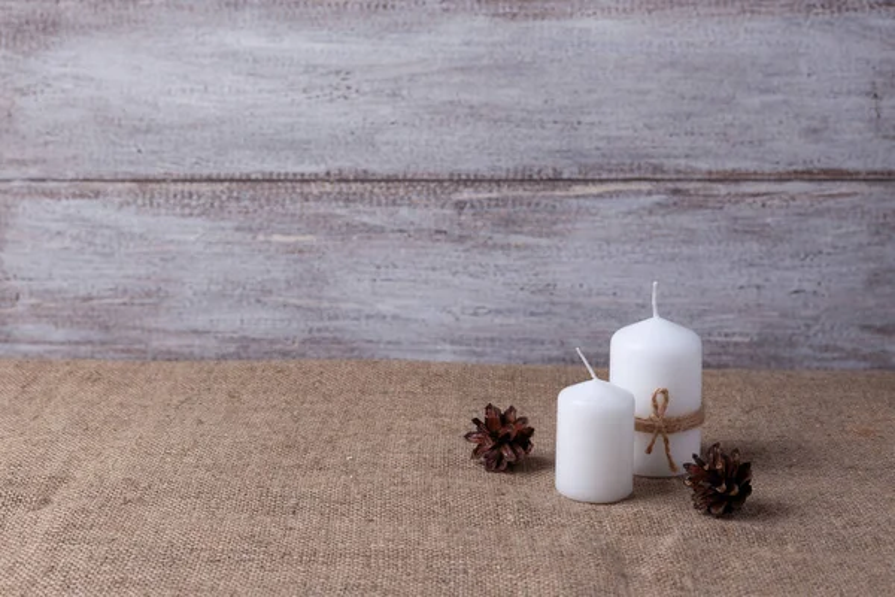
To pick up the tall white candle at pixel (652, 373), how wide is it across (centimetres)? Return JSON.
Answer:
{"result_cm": 5.8}
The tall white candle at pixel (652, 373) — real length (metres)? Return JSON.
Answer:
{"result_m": 0.125}
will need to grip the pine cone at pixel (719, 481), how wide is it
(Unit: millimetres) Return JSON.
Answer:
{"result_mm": 41}
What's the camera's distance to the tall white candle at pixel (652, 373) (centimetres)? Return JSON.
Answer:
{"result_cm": 120.4}
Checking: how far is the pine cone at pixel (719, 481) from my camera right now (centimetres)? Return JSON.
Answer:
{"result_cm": 114.3}
